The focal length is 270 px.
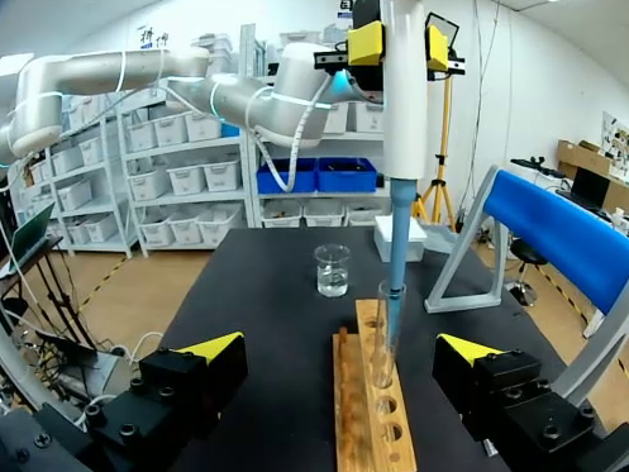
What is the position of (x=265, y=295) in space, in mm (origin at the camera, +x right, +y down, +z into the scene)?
(-98, 115, 511)

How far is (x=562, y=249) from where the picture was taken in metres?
0.185

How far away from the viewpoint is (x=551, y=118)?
192.1cm

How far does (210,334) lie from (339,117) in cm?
157.5

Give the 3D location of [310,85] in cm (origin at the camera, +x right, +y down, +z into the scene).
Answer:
(-1.0, -21.9, 34.6)

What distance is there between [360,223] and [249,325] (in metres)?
1.753

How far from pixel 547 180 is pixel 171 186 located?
320.4cm

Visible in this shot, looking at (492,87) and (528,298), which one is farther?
(492,87)

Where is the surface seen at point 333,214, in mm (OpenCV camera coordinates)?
(150, -173, 2131)

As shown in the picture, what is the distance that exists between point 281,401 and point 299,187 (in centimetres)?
161.1

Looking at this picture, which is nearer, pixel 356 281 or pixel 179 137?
pixel 356 281

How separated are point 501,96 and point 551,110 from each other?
80.0cm

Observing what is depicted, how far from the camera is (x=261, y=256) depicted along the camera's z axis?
65.1 centimetres

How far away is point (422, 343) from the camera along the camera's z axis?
1.230 feet

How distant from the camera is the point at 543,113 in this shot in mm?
1917

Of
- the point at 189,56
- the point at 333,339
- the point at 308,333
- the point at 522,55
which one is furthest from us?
the point at 522,55

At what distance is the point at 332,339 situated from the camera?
1.315ft

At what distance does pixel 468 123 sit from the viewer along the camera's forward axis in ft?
6.813

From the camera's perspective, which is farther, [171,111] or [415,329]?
[171,111]

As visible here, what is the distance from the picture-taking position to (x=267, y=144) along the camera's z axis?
228.8 centimetres

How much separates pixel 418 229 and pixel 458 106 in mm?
2149

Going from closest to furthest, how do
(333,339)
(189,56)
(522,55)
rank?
1. (333,339)
2. (189,56)
3. (522,55)

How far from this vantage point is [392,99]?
12.5cm
